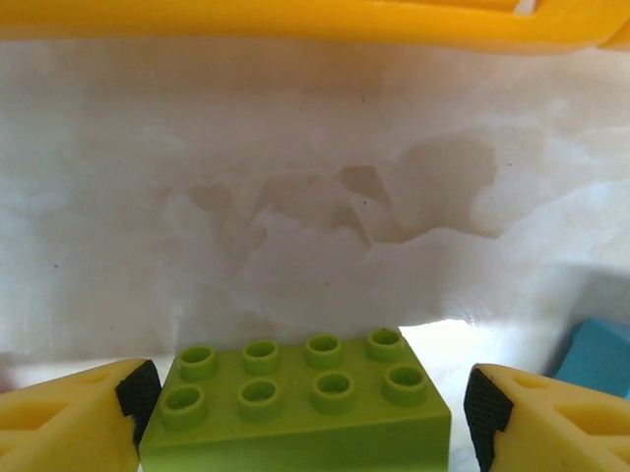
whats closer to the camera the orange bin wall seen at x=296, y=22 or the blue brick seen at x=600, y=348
The orange bin wall

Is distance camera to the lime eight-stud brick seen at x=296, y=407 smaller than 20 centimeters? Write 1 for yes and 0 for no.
1

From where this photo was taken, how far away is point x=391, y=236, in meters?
0.100 meters

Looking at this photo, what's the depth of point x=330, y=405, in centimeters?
8.2 centimeters

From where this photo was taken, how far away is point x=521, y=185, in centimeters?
10.0 centimeters

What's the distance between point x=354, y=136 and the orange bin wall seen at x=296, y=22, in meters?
0.028 meters

